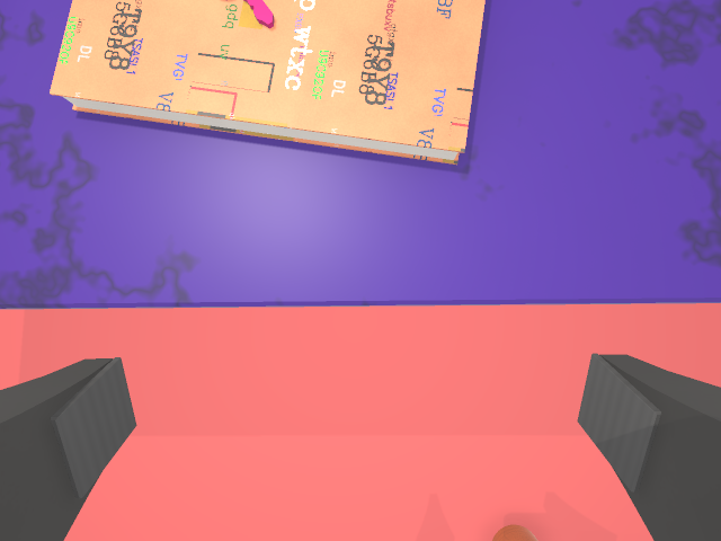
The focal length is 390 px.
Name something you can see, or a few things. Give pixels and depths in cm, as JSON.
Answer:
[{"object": "book", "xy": [282, 70], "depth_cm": 17.2}]

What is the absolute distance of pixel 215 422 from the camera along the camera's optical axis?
769 mm

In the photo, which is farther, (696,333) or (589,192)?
(696,333)

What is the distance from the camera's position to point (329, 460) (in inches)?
29.77

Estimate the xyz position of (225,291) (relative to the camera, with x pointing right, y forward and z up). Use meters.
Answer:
(-0.060, 0.177, -0.009)

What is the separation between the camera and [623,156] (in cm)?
17.9

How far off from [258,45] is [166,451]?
0.81 metres

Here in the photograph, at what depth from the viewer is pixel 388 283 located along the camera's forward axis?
176 mm

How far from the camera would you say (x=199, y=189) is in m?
0.18

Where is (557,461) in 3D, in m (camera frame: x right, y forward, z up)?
(0.372, 0.746, -0.361)

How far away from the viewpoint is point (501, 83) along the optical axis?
0.604 feet

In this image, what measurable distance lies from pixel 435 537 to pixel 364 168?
790 millimetres

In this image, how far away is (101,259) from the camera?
180 millimetres

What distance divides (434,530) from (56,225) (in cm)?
80.2

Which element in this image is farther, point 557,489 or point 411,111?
point 557,489

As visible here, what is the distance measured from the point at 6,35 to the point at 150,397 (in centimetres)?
72.9

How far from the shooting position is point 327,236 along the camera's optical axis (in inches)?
7.02
